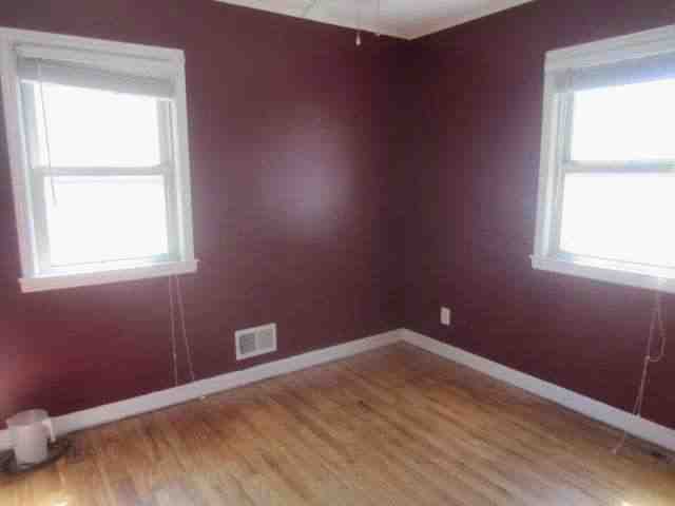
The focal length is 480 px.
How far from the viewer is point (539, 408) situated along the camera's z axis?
2.94 meters

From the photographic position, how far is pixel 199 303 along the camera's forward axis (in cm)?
305

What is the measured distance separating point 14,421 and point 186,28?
2318mm

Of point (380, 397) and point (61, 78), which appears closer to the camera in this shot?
point (61, 78)

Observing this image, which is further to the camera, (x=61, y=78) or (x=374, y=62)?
(x=374, y=62)

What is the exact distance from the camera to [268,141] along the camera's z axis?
3.19 meters

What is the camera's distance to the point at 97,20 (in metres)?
2.52

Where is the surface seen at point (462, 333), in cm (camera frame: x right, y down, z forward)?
(94, 61, 360)

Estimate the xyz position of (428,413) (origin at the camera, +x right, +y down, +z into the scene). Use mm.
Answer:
(557, 982, 2908)

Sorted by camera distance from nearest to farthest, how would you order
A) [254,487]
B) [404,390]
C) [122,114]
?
[254,487], [122,114], [404,390]

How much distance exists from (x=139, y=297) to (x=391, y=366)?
6.10 feet

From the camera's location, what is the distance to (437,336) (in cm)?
381

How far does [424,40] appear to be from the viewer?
3645 millimetres

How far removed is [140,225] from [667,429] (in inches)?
124

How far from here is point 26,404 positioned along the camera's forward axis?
101 inches

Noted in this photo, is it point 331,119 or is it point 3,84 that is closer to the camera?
point 3,84

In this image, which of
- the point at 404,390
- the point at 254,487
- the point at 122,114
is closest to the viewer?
the point at 254,487

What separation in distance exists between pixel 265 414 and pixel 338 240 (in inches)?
54.2

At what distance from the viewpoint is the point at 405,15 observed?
3.28 metres

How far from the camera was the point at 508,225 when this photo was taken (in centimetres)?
320

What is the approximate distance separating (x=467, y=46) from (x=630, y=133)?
1283 millimetres

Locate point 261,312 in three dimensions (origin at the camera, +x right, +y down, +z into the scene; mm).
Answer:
(-533, 416, 3322)

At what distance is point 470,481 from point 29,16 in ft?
10.3
